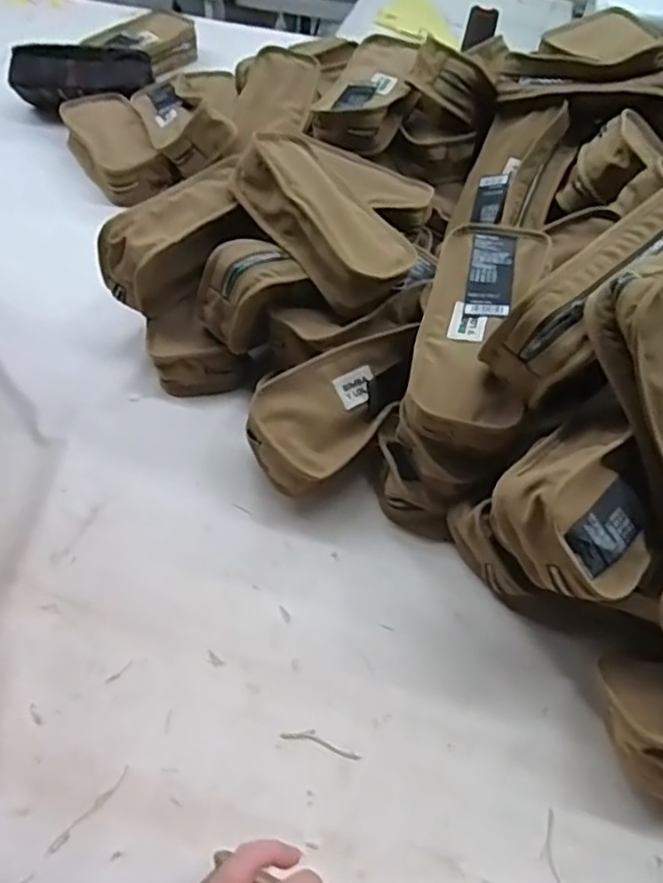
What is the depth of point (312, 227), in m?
0.595
